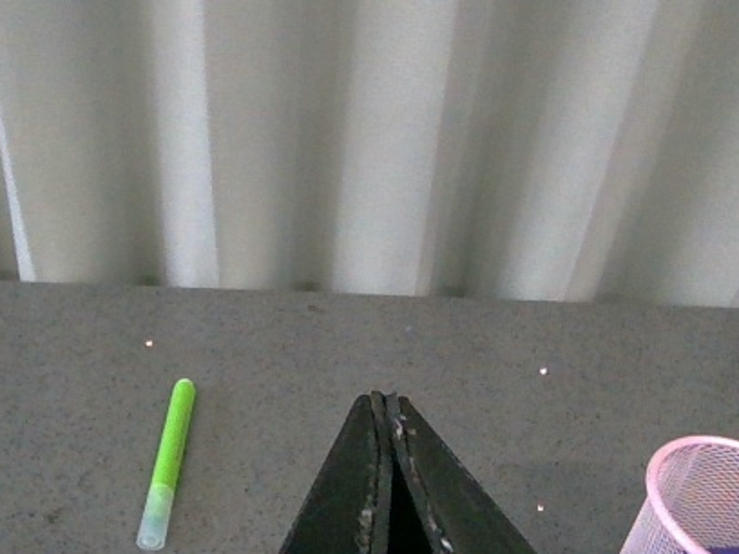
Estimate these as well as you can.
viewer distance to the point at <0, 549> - 383 mm.
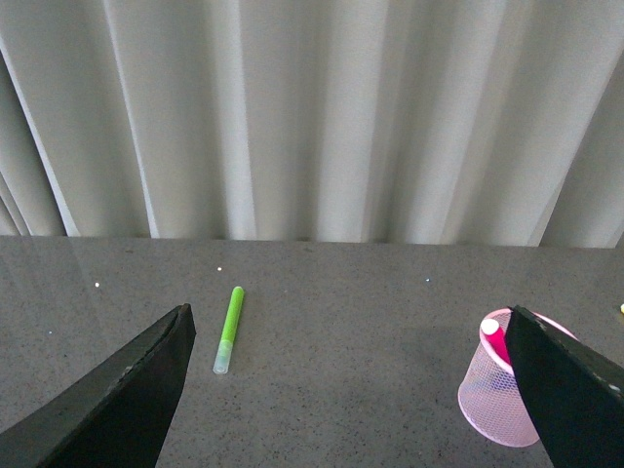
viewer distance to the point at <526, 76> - 548 mm.
